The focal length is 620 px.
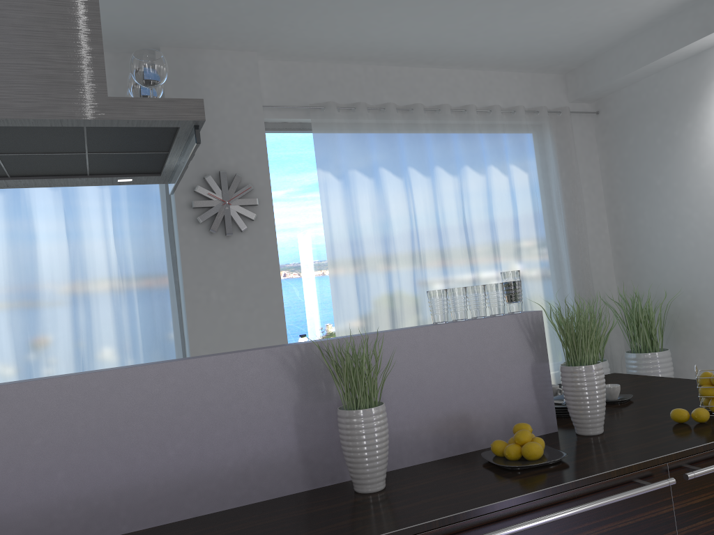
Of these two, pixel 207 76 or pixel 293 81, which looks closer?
pixel 207 76

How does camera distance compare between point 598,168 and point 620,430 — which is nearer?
point 620,430

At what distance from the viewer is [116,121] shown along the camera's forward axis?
6.10ft

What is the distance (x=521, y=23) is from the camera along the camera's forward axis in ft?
16.5

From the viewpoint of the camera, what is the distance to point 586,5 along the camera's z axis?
15.9ft

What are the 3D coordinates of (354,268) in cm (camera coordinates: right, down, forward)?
(-2, 1, 519)

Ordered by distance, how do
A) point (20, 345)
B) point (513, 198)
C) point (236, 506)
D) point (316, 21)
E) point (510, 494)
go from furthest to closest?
1. point (513, 198)
2. point (316, 21)
3. point (20, 345)
4. point (236, 506)
5. point (510, 494)

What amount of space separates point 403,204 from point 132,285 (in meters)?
2.34

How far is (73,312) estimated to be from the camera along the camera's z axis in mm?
4344

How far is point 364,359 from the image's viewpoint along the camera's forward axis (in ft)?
5.94

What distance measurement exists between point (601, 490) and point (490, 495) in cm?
34

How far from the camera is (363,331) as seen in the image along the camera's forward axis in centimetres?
517

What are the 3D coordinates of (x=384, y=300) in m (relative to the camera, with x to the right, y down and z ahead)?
(0.24, 0.28, 5.28)

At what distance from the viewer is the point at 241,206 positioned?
482 centimetres

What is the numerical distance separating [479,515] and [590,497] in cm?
36

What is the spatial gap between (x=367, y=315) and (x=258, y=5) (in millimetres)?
2546

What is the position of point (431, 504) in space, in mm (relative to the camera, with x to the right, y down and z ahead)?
(198, 630, 1645)

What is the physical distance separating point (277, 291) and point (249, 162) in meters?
1.04

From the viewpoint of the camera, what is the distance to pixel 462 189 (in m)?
5.74

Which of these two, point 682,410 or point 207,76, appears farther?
point 207,76

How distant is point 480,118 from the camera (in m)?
5.91

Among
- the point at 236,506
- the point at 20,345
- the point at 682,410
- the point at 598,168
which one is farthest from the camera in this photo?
the point at 598,168

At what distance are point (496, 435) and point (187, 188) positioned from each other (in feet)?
10.8
